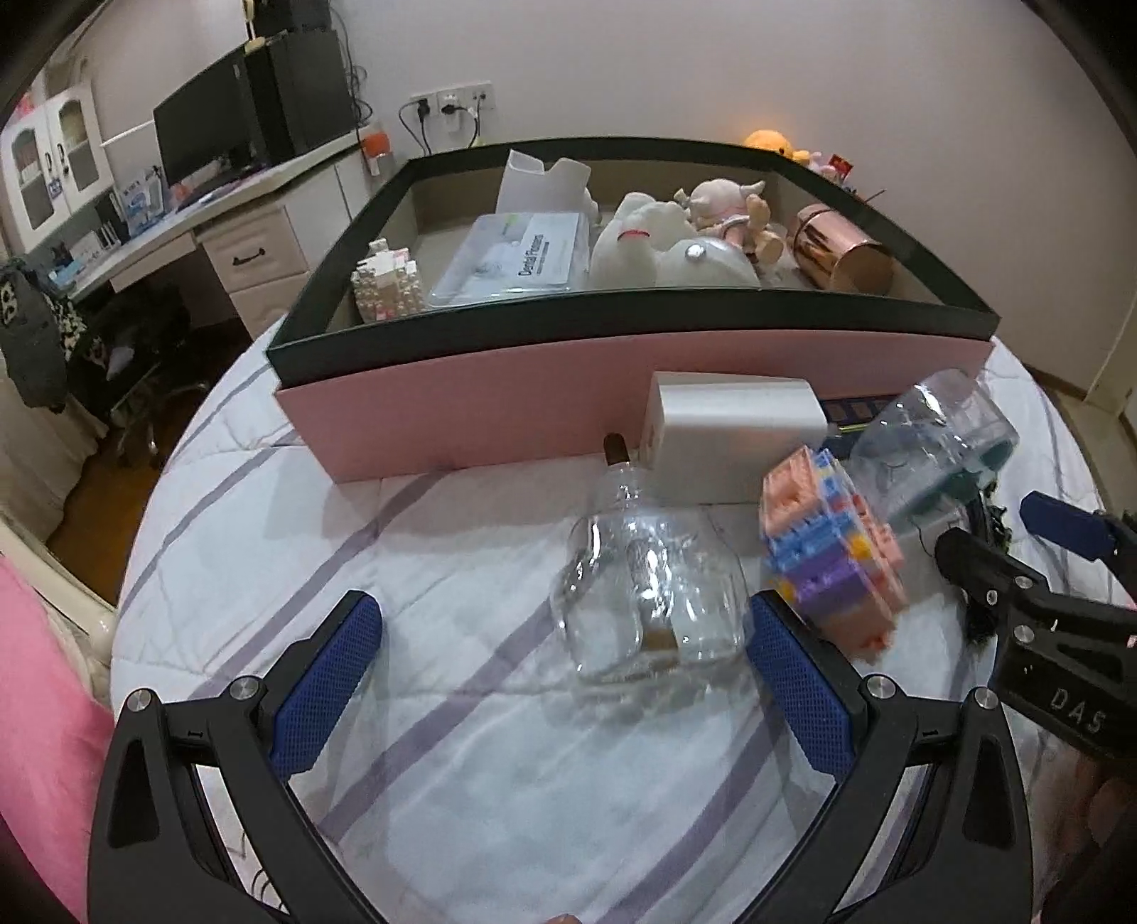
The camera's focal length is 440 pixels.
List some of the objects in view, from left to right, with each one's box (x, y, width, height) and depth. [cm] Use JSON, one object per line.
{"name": "clear glass bottle", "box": [550, 438, 198, 244], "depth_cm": 10.5}
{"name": "white plastic box", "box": [640, 372, 189, 133], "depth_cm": 10.9}
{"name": "orange plush toy", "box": [744, 129, 67, 37], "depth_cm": 78.2}
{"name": "colorful toy block", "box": [760, 447, 147, 210], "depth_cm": 7.7}
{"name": "copper metal cylinder", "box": [790, 203, 103, 92], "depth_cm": 17.0}

